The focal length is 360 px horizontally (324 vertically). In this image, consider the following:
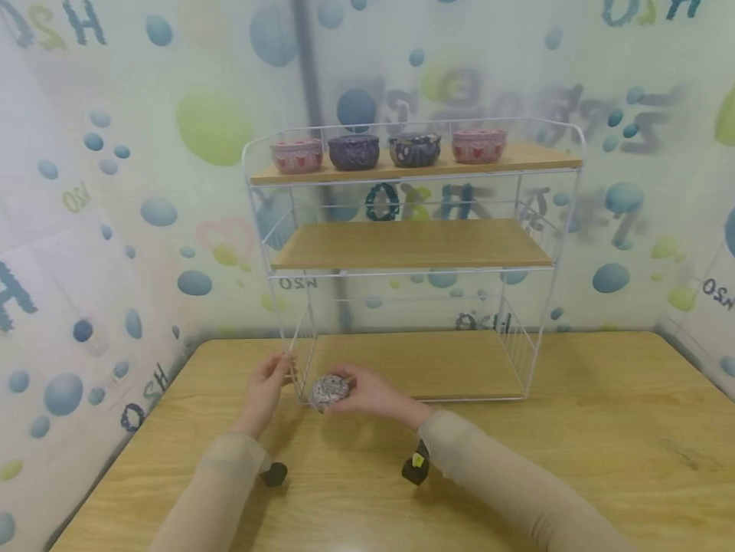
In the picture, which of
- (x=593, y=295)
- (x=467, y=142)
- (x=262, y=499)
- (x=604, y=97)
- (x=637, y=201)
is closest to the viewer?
(x=467, y=142)

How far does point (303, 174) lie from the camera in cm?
42.8

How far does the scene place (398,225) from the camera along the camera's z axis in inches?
26.17

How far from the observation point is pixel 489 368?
0.657m

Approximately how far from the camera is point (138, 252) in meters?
0.664

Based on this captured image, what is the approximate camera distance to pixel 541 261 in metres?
0.475

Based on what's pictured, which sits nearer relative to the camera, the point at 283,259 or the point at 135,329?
the point at 283,259

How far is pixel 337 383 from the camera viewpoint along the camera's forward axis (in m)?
0.553

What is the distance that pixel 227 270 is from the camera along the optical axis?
0.757 metres

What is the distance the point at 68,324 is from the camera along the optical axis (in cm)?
51.0

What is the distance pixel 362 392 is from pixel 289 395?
7.85 inches

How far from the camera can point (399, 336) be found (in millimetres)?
754

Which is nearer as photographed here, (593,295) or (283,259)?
(283,259)

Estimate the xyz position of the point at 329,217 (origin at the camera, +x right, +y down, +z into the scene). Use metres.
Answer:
(-0.069, -0.121, 0.673)

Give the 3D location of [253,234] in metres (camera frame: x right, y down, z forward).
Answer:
(-0.226, -0.091, 0.725)

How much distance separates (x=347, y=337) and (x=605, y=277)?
533 millimetres

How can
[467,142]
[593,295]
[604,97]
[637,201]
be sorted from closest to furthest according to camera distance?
[467,142]
[604,97]
[637,201]
[593,295]

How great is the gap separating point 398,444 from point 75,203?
2.027 feet

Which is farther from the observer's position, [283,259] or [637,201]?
[637,201]

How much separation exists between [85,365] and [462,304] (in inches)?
25.80

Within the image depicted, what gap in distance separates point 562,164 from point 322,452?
21.78 inches

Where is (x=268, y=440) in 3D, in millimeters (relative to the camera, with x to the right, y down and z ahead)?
(-159, 292, 585)

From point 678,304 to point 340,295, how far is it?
66.5cm
